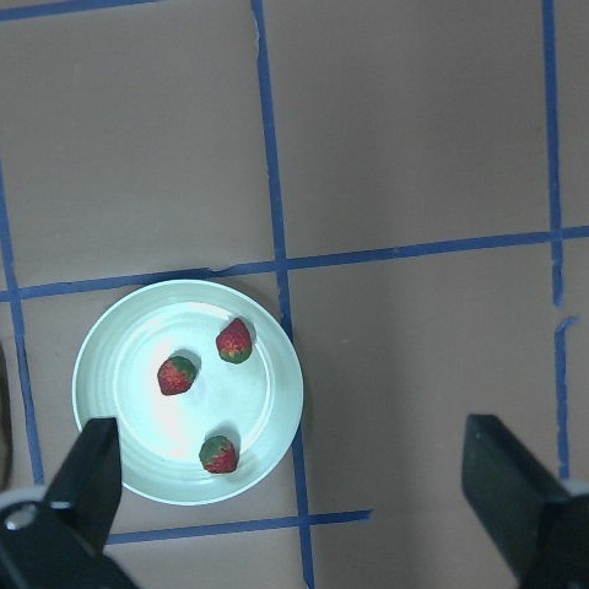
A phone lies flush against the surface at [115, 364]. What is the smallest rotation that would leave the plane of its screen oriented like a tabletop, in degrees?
14 degrees
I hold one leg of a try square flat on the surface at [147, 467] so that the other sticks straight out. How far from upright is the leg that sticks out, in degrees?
26 degrees
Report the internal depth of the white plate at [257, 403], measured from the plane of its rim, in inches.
0.7in
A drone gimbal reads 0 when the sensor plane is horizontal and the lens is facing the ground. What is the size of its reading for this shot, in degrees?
8 degrees
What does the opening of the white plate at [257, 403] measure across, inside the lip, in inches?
7.4in
